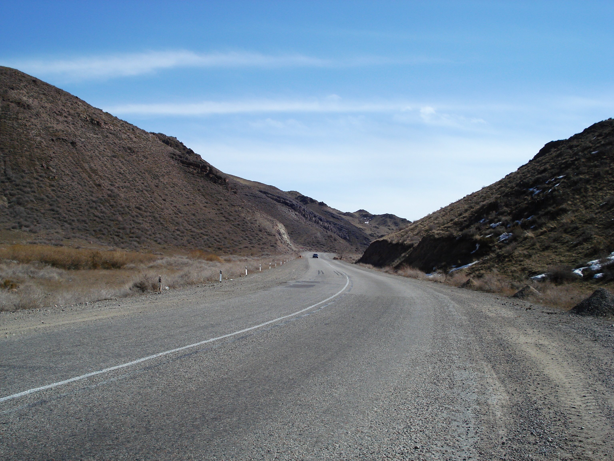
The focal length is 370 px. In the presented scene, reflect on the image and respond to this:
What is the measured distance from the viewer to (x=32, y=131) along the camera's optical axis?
4456 centimetres

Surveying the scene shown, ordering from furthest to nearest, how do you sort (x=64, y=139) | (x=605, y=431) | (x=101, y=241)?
(x=64, y=139) > (x=101, y=241) > (x=605, y=431)

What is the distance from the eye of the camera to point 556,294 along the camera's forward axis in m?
13.4

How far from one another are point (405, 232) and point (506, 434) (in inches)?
1827

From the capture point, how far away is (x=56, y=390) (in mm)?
4340

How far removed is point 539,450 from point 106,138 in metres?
62.3

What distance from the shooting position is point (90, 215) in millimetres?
41875

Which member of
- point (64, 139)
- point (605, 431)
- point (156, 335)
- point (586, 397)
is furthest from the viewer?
point (64, 139)

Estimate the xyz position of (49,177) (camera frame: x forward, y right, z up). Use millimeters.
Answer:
(41906, -29017, 5966)

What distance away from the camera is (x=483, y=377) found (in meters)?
5.21

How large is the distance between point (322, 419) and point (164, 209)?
52.6 m

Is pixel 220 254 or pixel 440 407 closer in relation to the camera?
pixel 440 407

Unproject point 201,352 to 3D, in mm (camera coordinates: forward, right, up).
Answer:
(6109, -1728, -1998)

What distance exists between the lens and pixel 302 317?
9539 mm

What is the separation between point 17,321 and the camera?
881 cm

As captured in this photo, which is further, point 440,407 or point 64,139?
point 64,139

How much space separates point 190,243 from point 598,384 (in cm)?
4897

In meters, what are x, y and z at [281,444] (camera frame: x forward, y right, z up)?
(3.29, -0.22, -1.90)

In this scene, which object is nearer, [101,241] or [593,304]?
[593,304]

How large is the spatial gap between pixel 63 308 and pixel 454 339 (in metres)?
10.9

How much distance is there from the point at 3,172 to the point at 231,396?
154ft

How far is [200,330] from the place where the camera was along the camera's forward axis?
7738 mm

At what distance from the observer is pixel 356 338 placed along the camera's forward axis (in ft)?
24.3
